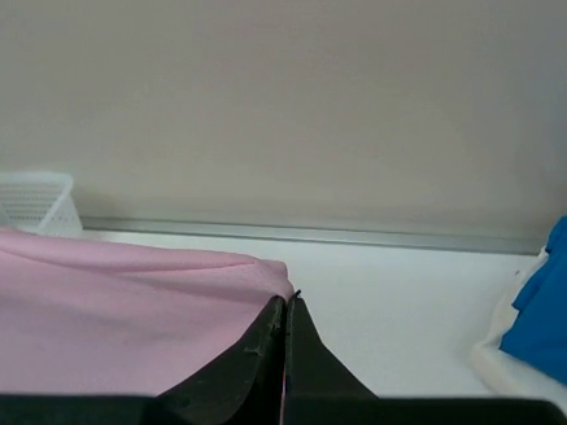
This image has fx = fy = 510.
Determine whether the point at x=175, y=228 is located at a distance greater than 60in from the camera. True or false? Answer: False
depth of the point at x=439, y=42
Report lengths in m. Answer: Approximately 0.518m
